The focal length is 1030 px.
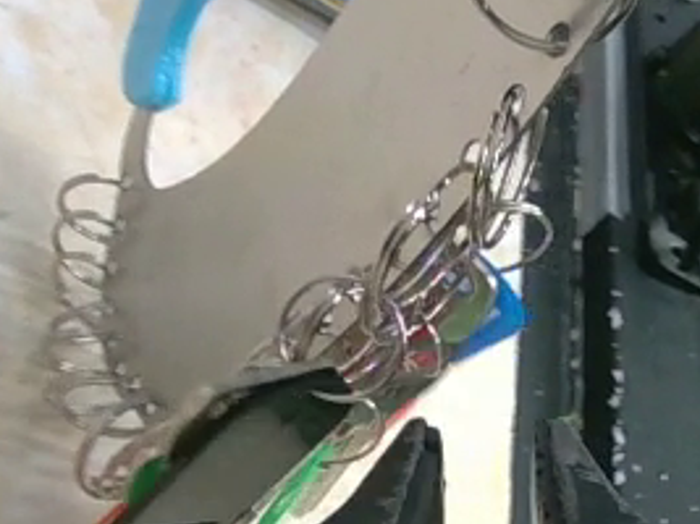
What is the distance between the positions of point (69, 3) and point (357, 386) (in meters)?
0.199

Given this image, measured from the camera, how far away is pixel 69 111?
28.2 centimetres

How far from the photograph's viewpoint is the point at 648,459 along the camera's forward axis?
1.093 ft

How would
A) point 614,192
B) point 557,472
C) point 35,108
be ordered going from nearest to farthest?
point 557,472 → point 35,108 → point 614,192

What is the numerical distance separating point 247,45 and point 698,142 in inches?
7.87

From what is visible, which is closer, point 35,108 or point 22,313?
point 22,313

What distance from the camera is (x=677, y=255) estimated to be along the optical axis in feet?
1.267

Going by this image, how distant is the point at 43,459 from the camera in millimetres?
232

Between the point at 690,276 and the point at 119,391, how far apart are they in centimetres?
23.2

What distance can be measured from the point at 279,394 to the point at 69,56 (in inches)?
7.03

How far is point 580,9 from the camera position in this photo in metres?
0.119

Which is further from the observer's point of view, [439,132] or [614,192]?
[614,192]

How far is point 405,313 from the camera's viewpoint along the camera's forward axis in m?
0.133

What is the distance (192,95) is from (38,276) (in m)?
0.079

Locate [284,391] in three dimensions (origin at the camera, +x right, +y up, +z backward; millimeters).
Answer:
(-9, -18, -141)

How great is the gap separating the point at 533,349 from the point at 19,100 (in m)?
0.181

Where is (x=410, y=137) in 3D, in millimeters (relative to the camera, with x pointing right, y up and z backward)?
(8, 16, -137)

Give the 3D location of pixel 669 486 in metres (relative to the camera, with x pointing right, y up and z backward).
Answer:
(0.107, -0.075, -0.332)

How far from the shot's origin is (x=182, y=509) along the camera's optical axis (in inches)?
5.80

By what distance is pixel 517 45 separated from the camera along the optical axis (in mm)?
125

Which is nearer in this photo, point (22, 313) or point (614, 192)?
point (22, 313)

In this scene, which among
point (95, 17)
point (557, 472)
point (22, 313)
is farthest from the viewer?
point (95, 17)

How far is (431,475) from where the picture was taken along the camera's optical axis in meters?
0.122
